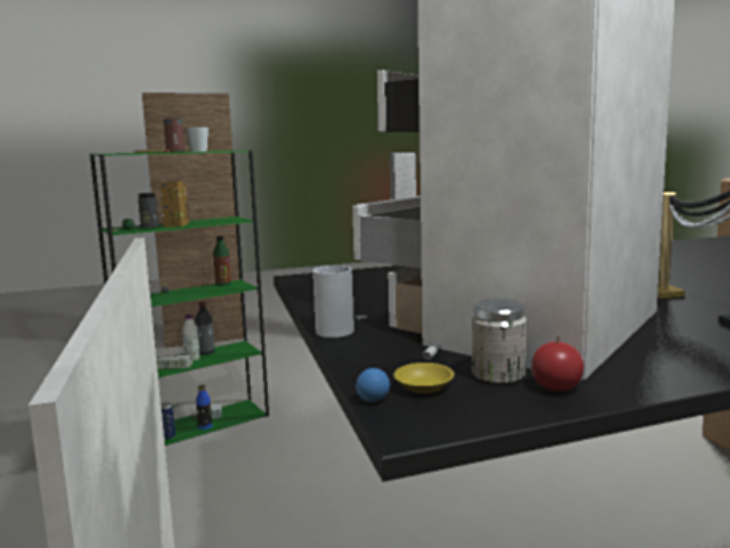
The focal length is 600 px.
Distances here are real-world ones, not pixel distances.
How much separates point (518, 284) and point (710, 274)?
813mm

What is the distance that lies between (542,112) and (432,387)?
0.40m

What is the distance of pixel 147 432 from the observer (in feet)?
3.98

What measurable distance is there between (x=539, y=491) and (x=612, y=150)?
143.7cm

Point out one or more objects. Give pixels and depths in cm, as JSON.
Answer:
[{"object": "bowl", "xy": [424, 376], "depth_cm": 84.4}, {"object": "ball", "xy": [373, 384], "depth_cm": 76.2}, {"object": "jar", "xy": [499, 341], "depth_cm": 80.0}, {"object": "mug", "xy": [333, 301], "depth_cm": 103.4}]

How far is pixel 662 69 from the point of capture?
979mm

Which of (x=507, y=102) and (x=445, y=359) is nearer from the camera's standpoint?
(x=507, y=102)

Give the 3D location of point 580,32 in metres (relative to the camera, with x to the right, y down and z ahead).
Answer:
(0.274, -0.306, 0.732)

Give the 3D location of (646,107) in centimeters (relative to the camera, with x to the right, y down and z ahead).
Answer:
(45.3, -26.8, 92.7)

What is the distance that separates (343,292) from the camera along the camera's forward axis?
103.7cm

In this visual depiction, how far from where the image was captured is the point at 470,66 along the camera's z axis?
0.84 meters

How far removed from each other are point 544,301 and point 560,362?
107mm

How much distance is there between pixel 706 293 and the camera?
4.030 feet

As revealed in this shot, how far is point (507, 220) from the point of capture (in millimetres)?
848

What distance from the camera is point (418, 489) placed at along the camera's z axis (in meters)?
1.98

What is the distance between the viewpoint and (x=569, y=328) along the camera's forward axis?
2.686ft

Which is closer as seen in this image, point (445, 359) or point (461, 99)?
point (461, 99)
